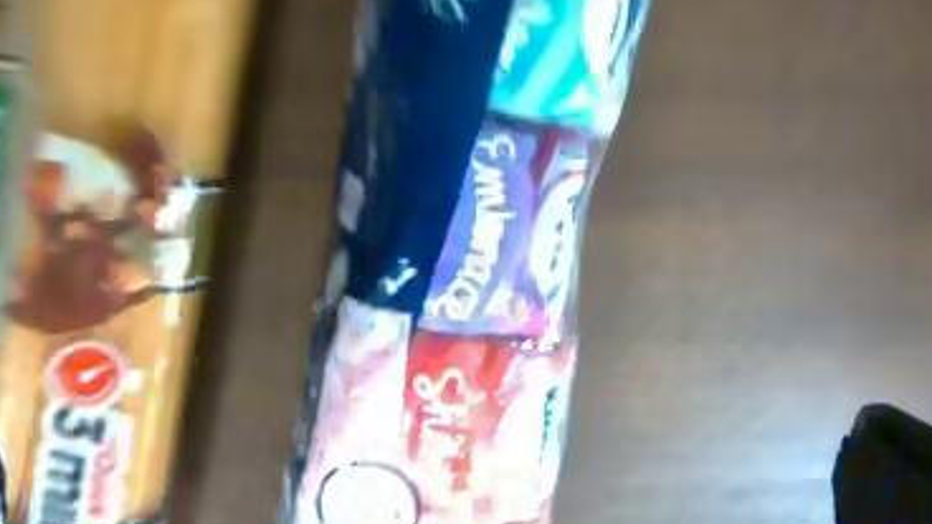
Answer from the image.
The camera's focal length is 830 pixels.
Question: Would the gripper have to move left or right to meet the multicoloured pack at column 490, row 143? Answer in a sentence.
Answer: From the hand's current position, the multicoloured pack at column 490, row 143 is to the right.

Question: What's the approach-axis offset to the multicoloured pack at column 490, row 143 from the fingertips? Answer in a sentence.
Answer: Looking down the gripper's axis, the fingertips are behind the multicoloured pack at column 490, row 143 by 11cm.

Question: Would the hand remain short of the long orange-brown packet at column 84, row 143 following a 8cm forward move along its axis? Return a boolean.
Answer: true

